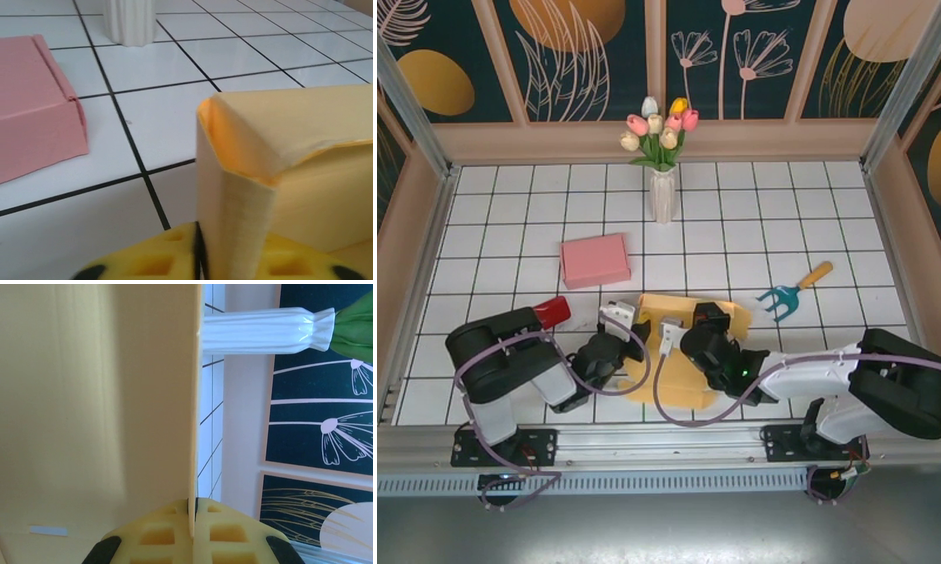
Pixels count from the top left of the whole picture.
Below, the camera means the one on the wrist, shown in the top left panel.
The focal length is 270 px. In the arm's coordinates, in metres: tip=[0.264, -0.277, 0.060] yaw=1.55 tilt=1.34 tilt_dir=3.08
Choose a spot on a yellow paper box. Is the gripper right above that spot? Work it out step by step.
Yellow paper box: pixel (337, 179)
Where the gripper would land: (218, 236)
Error right in the image ≈ 0.056 m
Error up in the image ≈ 0.033 m
Image right, in the arm's axes = (cos(yaw), sin(yaw)) = (cos(1.55), sin(1.55)) = (0.021, 1.000)
Image up, in the arm's axes = (-sin(yaw), cos(yaw)) = (-1.000, 0.021)
Move = error right * image right + error up * image up = 0.056 * (0.021, 1.000) + 0.033 * (-1.000, 0.021) = (-0.032, 0.057) m
Goal = tip + move = (0.264, -0.277) + (-0.032, 0.057) = (0.232, -0.220) m
Distance to move = sqrt((-0.032)^2 + 0.057^2) = 0.065 m
Lined up (within 0.02 m)? 0.065 >= 0.02, so no
